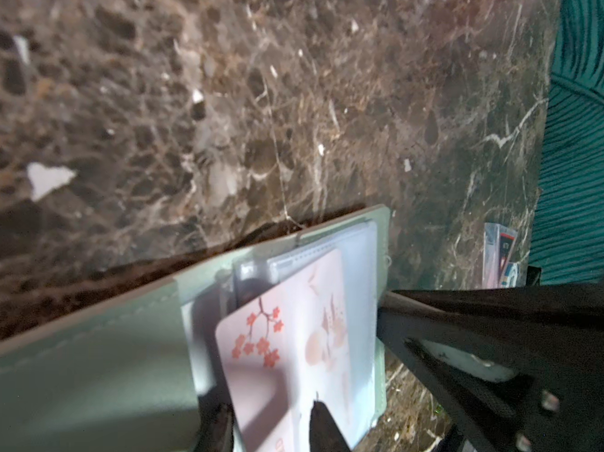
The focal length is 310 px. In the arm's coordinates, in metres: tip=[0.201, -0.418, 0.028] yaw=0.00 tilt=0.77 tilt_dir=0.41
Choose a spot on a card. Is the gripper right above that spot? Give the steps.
Card: at (290, 326)
Spot straight below the gripper: (261, 417)
Offset right in the picture ≈ 0.012 m
Offset up in the picture ≈ 0.025 m
Picture right, in the arm's axes = (cos(yaw), sin(yaw)) = (cos(0.00), sin(0.00)) = (1.000, 0.000)
Picture up, in the arm's axes = (-sin(yaw), cos(yaw)) = (0.000, 1.000)
Move = offset right * picture right + offset up * picture up = 0.012 * (1.000, 0.000) + 0.025 * (0.000, 1.000) = (0.012, 0.025) m
Goal = tip + move = (0.201, -0.418) + (0.012, 0.025) = (0.213, -0.393) m
Distance to move = sqrt(0.012^2 + 0.025^2) = 0.028 m
Lined up (within 0.02 m)? 0.028 >= 0.02, so no
